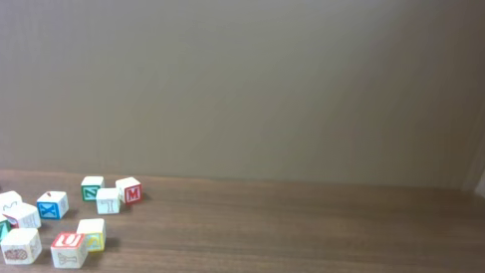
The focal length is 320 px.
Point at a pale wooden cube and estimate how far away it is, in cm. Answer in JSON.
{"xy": [21, 248], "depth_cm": 36.9}
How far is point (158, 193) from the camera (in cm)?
56.7
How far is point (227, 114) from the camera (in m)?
0.597
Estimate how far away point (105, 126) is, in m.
0.593
